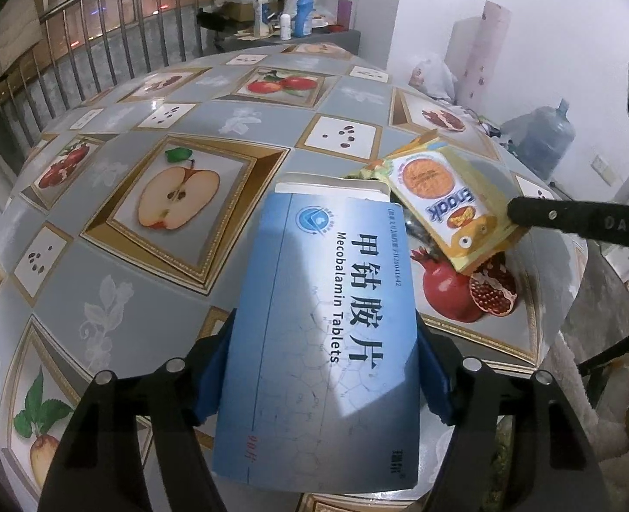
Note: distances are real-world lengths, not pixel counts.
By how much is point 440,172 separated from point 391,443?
6.62 inches

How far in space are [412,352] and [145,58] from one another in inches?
95.35

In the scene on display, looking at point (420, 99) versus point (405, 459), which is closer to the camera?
point (405, 459)

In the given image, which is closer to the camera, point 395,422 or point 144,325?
point 395,422

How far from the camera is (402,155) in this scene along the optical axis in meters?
0.176

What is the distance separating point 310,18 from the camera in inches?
28.27

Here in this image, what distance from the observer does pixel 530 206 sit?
12.9cm

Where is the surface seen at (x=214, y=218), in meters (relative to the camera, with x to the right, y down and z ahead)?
(-0.064, -0.023, 0.162)

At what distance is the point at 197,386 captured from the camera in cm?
6.8

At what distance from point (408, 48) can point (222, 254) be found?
150.2 cm

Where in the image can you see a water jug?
(546,138)

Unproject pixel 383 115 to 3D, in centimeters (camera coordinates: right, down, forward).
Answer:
(7.3, -15.0, 25.1)

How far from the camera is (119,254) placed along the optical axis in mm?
143

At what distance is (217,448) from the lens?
0.067 metres

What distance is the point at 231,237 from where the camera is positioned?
15.5cm

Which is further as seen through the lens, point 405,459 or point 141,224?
point 141,224

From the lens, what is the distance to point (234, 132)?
219 millimetres

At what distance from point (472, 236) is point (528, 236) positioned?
76 millimetres

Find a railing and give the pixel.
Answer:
(118, 55)

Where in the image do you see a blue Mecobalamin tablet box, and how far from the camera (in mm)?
(328, 339), 92 mm
